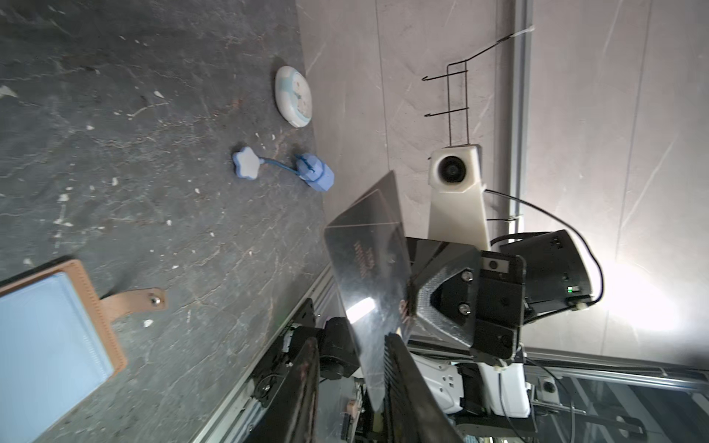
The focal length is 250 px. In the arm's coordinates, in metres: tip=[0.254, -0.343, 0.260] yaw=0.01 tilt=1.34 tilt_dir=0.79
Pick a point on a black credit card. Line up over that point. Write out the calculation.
Black credit card: pixel (368, 275)
Going straight down, the gripper lands at: (351, 353)
Error right in the picture ~ -0.004 m
Error up in the picture ~ 0.026 m
Picture right, in the arm's axes = (cos(yaw), sin(yaw)) = (cos(0.01), sin(0.01)) = (1.000, 0.010)
Picture up, in the arm's axes = (-sin(yaw), cos(yaw)) = (-0.010, 1.000)
Move = error right * picture right + error up * picture up = -0.004 * (1.000, 0.010) + 0.026 * (-0.010, 1.000) = (-0.004, 0.026) m
Target = tip + move = (0.254, -0.343) + (-0.004, 0.026) = (0.250, -0.317) m
Distance to move = sqrt((-0.004)**2 + 0.026**2) = 0.026 m
Lined up before the move (within 0.02 m)? 0.026 >= 0.02, so no
